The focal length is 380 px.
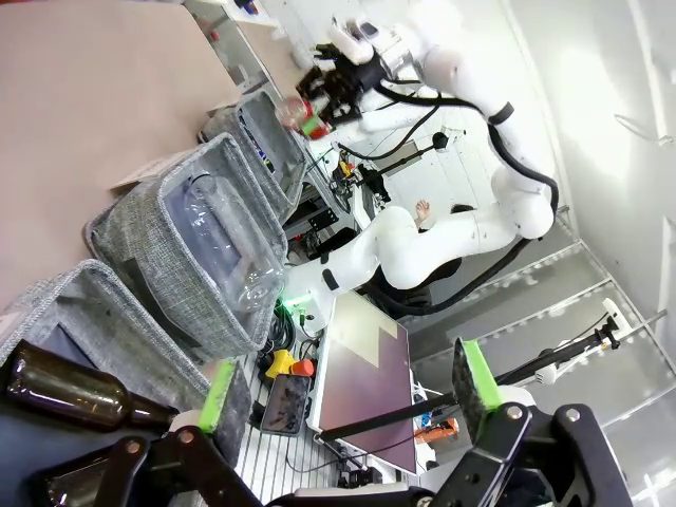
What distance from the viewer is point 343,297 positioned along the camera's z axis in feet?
4.118

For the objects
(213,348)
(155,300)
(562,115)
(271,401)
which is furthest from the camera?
(562,115)

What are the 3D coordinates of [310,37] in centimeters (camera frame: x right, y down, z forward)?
(-24.1, -187.2, 284.1)

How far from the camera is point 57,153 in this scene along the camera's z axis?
0.339 m

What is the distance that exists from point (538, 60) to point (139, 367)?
329.3 centimetres

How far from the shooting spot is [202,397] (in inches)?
14.33

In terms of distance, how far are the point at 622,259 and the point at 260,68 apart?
2.949 metres

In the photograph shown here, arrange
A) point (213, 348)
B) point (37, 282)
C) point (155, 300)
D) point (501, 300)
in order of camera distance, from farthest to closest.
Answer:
point (501, 300) → point (213, 348) → point (155, 300) → point (37, 282)

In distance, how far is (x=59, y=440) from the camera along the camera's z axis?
0.752 ft

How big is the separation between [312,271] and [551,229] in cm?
343.3

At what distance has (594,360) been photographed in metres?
2.303

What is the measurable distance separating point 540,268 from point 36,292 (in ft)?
12.229

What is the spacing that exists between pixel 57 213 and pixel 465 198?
3404mm

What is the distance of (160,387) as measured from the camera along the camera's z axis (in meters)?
0.354

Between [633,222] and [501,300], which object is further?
[501,300]

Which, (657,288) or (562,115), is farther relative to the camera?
(562,115)

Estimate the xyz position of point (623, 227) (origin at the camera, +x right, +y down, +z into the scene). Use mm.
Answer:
(2164, -245, 2328)

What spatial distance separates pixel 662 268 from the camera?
192.9 cm

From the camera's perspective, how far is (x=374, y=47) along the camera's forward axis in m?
0.564

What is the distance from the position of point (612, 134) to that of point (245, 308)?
8.536ft

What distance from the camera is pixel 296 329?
0.977 m

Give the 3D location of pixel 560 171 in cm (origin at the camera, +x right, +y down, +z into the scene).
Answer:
(209.0, -83.2, 312.3)

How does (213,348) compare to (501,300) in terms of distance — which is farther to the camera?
(501,300)
